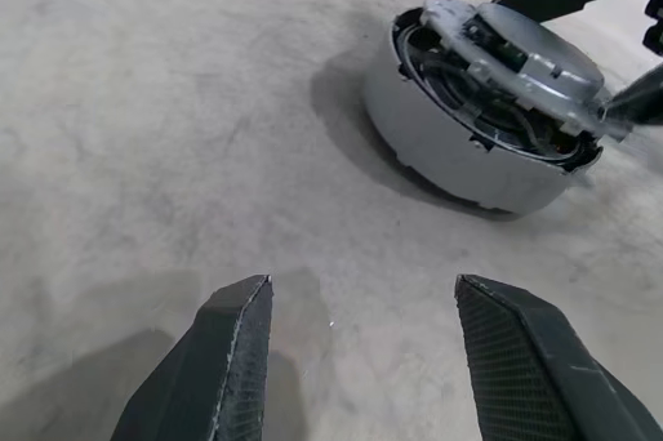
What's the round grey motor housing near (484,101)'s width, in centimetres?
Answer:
8.8 cm
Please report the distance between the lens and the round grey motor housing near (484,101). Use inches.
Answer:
7.2 in
